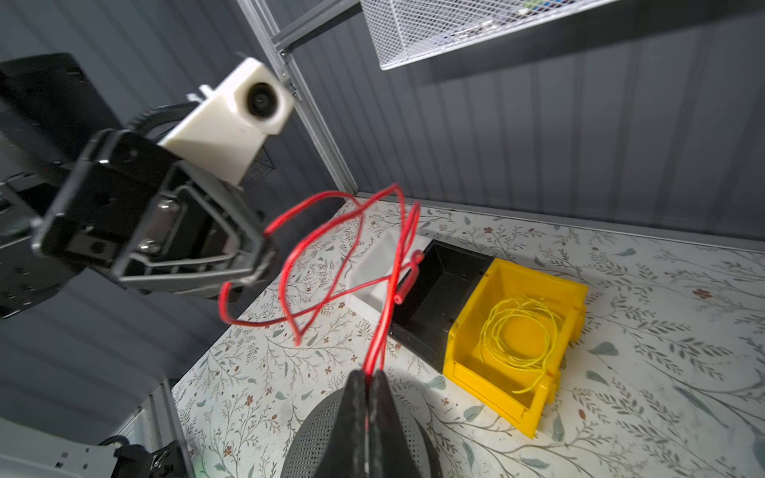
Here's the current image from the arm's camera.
Since the glossy yellow bin seen at (561, 299) won't move, the grey perforated spool must go to the right in the image to meet it.
Toward the grey perforated spool, the glossy yellow bin seen at (561, 299) must move in the image in this vertical direction: down.
